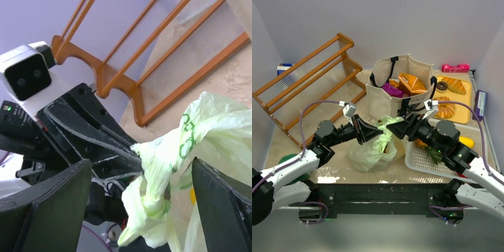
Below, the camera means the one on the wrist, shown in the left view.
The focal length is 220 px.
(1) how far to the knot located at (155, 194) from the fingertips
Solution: 3.3 cm
